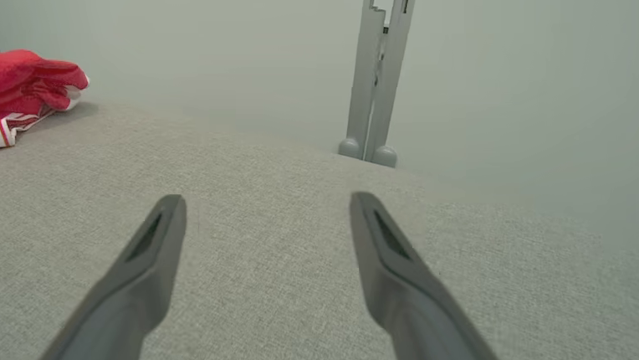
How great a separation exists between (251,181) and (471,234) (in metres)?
0.182

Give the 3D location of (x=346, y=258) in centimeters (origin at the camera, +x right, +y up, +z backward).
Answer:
(1.8, -5.4, -29.2)

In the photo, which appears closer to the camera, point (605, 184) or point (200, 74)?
point (605, 184)

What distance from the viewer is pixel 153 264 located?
0.078 metres

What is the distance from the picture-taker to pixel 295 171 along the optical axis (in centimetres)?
39.6

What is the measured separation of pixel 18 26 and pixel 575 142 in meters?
1.236

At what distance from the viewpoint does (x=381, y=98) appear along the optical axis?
2.416 ft

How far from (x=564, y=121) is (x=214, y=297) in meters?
0.609

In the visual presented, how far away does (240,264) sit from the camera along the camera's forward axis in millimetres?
275

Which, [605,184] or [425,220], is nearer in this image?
[425,220]

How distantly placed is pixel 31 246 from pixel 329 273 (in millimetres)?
211

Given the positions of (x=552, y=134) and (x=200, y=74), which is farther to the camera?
(x=200, y=74)

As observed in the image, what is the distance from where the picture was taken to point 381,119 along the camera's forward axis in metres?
0.753

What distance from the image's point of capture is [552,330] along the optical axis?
0.263 meters

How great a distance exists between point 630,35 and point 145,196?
0.635 metres

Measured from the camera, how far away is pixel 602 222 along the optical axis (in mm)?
709

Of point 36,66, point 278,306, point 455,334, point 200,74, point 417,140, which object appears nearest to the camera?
point 455,334

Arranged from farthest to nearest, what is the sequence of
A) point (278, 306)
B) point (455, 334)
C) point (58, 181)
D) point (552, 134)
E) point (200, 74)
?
point (200, 74)
point (552, 134)
point (58, 181)
point (278, 306)
point (455, 334)

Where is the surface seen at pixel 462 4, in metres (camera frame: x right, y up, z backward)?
(0.204, 0.255, -0.632)

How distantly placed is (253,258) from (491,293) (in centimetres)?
15.4

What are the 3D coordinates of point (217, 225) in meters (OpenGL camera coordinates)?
(-0.077, -0.035, -0.305)

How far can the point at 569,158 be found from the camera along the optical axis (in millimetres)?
682

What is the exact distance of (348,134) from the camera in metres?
0.789
